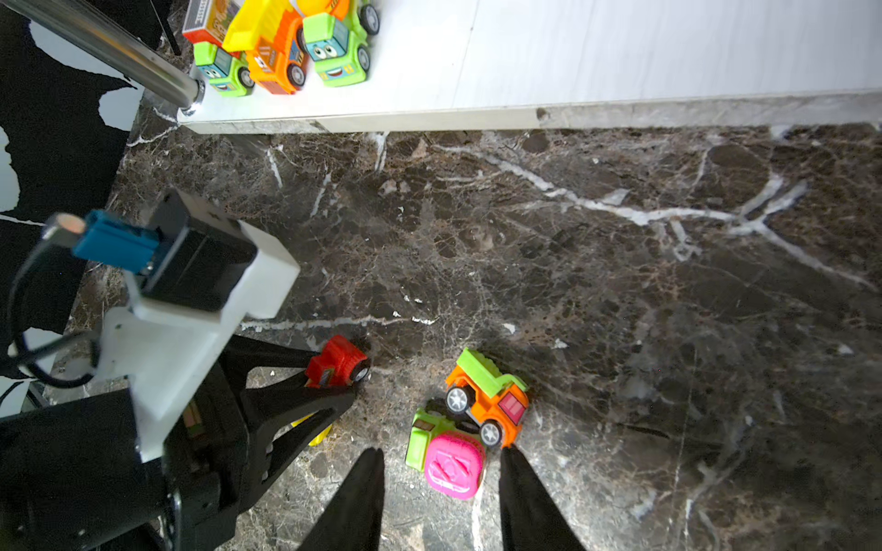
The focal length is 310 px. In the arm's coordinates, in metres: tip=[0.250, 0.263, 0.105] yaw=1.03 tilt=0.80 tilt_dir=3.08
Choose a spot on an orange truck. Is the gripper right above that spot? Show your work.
Orange truck: pixel (487, 401)
Spot straight below the gripper: (496, 420)
Offset right in the image ≈ -0.005 m
Offset up in the image ≈ 0.009 m
Image right, in the arm's axes = (cos(yaw), sin(yaw)) = (cos(1.03), sin(1.03)) = (0.515, 0.857)
Image up, in the arm's axes = (-sin(yaw), cos(yaw)) = (-0.857, 0.515)
Move = offset right × image right + offset up × image up = -0.005 × (0.515, 0.857) + 0.009 × (-0.857, 0.515) = (-0.010, 0.000) m
Target = tip + move = (0.250, 0.263) + (-0.010, 0.000) = (0.240, 0.263) m
Length of the move = √((-0.010)² + 0.000²) = 0.010 m
Lined up (within 0.02 m)? 0.010 < 0.02, so yes
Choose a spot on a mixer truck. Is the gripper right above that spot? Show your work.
Mixer truck: pixel (453, 465)
Spot straight below the gripper: (496, 420)
Offset right in the image ≈ -0.021 m
Offset up in the image ≈ -0.020 m
Image right, in the arm's axes = (cos(yaw), sin(yaw)) = (cos(1.03), sin(1.03)) = (0.515, 0.857)
Image up, in the arm's axes = (-sin(yaw), cos(yaw)) = (-0.857, 0.515)
Move = offset right × image right + offset up × image up = -0.021 × (0.515, 0.857) + (-0.020) × (-0.857, 0.515) = (0.006, -0.028) m
Target = tip + move = (0.250, 0.263) + (0.006, -0.028) = (0.256, 0.235) m
Length of the move = √(0.006² + (-0.028)²) = 0.029 m
Lined up (within 0.02 m)? 0.029 ≥ 0.02, so no
